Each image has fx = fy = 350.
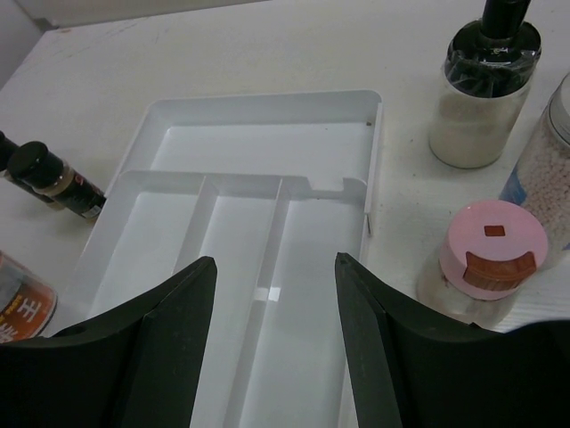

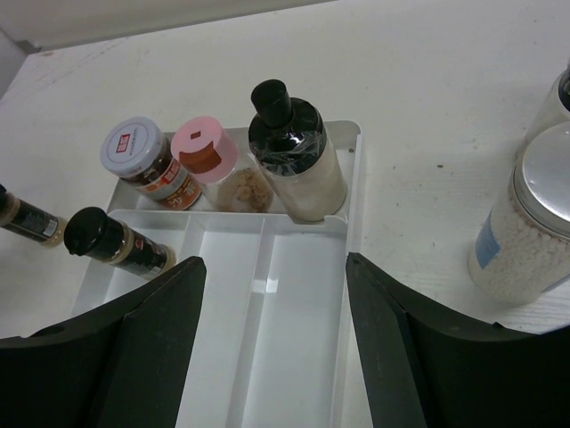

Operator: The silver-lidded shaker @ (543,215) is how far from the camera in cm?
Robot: About 15.4 cm from the camera.
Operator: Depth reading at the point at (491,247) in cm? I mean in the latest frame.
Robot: Roughly 21.8 cm.
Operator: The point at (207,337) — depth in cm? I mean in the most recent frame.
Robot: Roughly 32.3 cm from the viewpoint.
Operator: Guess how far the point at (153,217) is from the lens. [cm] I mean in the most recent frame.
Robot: The camera is 36.8 cm from the point at (153,217).
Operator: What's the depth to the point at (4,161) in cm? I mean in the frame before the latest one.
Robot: It's 35.6 cm away.
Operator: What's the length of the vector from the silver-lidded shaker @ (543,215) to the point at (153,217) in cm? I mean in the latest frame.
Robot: approx 33.2 cm
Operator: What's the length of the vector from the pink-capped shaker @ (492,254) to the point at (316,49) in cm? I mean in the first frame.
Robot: 36.4 cm or so.
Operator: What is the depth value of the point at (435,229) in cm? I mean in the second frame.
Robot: The depth is 30.8 cm.
